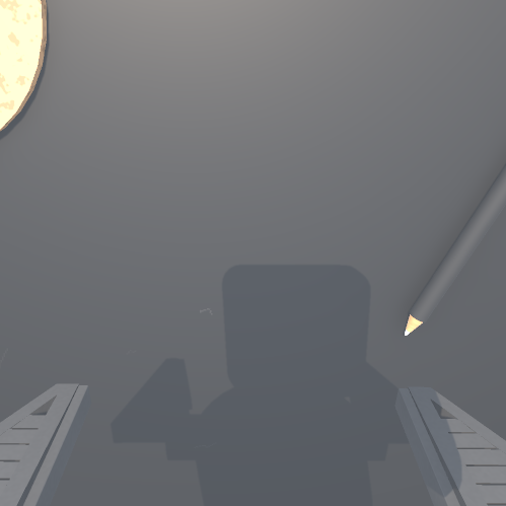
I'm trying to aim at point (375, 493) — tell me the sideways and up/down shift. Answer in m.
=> 0.065 right, 0.138 down
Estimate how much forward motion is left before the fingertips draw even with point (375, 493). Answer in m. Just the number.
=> 0.084
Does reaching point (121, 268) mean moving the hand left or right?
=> left
